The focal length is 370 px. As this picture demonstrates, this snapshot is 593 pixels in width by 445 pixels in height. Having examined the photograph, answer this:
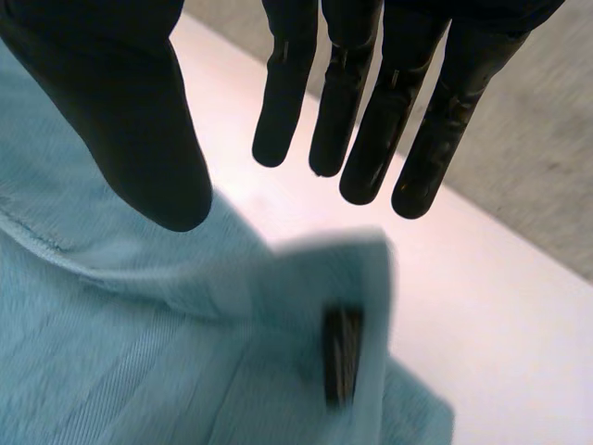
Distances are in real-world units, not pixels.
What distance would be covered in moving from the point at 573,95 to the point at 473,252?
9.31 inches

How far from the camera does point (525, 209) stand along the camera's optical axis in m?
0.536

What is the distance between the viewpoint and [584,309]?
1.521ft

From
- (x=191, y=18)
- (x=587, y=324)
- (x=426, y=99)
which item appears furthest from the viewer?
(x=191, y=18)

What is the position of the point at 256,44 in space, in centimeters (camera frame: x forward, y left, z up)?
(69.1, 7.0, 33.2)

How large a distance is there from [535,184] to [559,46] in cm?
18.0

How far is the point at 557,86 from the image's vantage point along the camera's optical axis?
0.469 metres

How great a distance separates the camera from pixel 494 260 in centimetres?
48.1

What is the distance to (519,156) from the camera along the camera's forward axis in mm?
518

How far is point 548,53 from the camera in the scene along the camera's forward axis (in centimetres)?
46.4

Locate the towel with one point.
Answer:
[119,342]

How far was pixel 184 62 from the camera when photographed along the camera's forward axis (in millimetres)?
598

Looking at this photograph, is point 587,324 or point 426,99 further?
point 426,99

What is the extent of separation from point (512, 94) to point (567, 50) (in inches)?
2.85

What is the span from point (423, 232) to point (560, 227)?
0.217 m

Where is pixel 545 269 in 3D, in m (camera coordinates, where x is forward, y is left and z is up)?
(0.505, -0.352, -0.069)

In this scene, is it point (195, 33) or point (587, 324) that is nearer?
point (587, 324)

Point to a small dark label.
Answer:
(342, 358)

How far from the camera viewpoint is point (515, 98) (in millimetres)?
498
